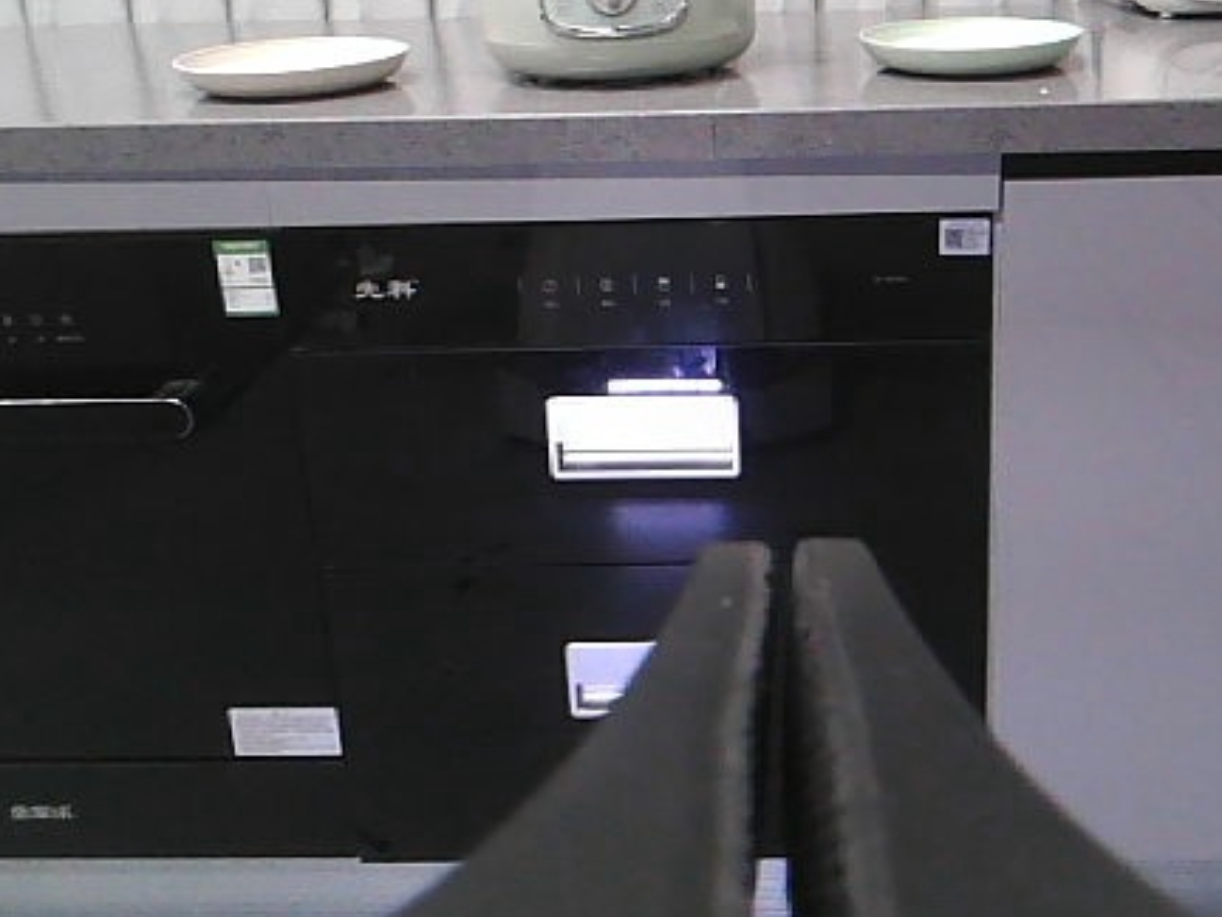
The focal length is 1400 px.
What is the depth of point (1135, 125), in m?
1.078
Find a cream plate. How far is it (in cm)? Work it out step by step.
Pixel: (915, 55)
Edge pixels: (866, 46), (1070, 46)
Apparent size = 1070 - 866 = 204 px
True size ≈ 18.1 cm
Depth = focal length × true size / apparent size = 1400 × 18.1 / 204 = 124.2 cm
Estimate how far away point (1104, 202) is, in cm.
110.5
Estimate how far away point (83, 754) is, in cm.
129.5
